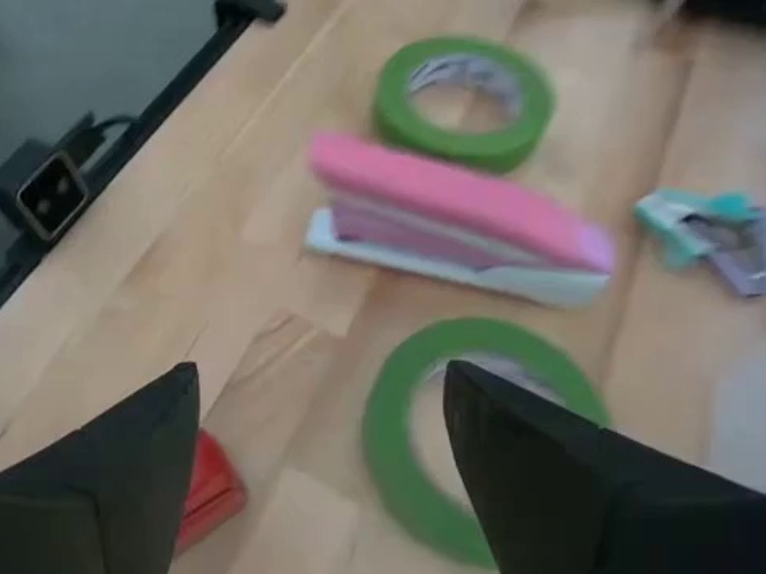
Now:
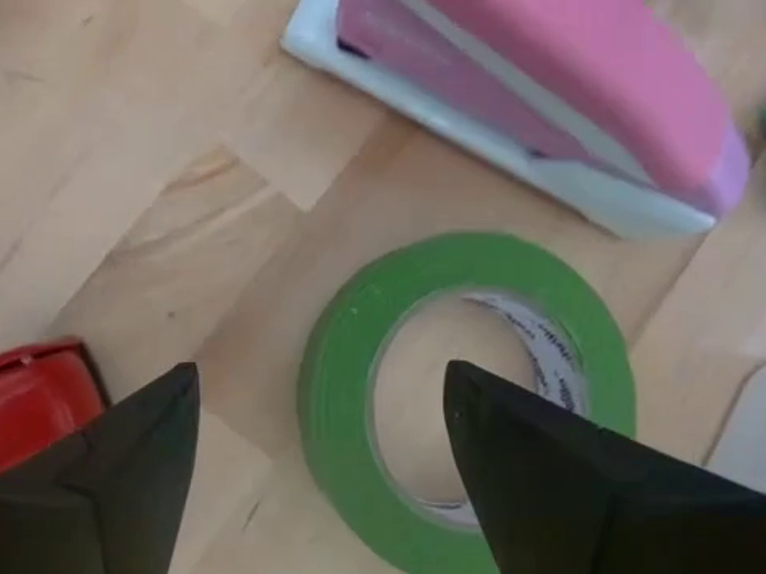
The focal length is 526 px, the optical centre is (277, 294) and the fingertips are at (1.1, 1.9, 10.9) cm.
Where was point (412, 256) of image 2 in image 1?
[415, 341]
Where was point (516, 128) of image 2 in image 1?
[458, 257]
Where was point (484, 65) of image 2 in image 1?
[419, 226]
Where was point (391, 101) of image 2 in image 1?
[378, 261]
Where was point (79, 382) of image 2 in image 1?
[220, 476]
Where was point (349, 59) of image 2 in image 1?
[347, 244]
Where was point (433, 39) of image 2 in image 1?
[388, 220]
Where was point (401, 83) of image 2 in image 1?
[381, 250]
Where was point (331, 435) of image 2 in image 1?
[389, 462]
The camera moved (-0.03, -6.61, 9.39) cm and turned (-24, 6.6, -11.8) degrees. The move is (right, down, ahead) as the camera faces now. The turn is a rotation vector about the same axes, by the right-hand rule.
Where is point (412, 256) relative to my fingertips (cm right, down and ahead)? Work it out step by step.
In image 1: (415, 341)
Lens distortion: small
Corrected for the turn = (415, 341) rotated by (24, -6.6, 11.8) degrees = (366, 139)
Disparity in y = 139 - 256 = -117 px
Pixels from centre = 139 - 294 = -155 px
Depth = (focal length × move down - pixels from centre × move ahead) / disparity = (526 × (-6.61) - (-155) × 9.39) / (-117) = (-3476.86 - (-1455.45)) / (-117) = -2021.41 / (-117) = 17.3 cm
Right of the camera = (x - centre x) × depth / focal length = (412 - 277) × 17.3 / 526 = 4.4 cm
Down from the camera = (y - centre y) × depth / focal length = (256 - 294) × 17.3 / 526 = -1.2 cm
From the fingertips = (right, down, depth) - fingertips = (4.4, -1.2, 17.3) - (1.1, 1.9, 10.9) = (3.3, -3.1, 6.4) cm
Would the fingertips close on that exact spot? no
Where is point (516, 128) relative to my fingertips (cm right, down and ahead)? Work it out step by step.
In image 1: (458, 257)
Lens distortion: small
Corrected for the turn = (458, 257) rotated by (24, -6.6, 11.8) degrees = (436, 59)
Disparity in x = 436 - 516 = -80 px
Pixels from centre = 436 - 277 = 159 px
Depth = (focal length × move right - pixels from centre × move ahead) / disparity = (526 × (-0.03) - 159 × 9.39) / (-80) = (-15.78 - 1493.01) / (-80) = -1508.79 / (-80) = 18.9 cm
Right of the camera = (x - centre x) × depth / focal length = (516 - 277) × 18.9 / 526 = 8.6 cm
Down from the camera = (y - centre y) × depth / focal length = (128 - 294) × 18.9 / 526 = -6.0 cm
From the fingertips = (right, down, depth) - fingertips = (8.6, -6.0, 18.9) - (1.1, 1.9, 10.9) = (7.5, -7.9, 8.0) cm
Would the fingertips close on that exact spot? no
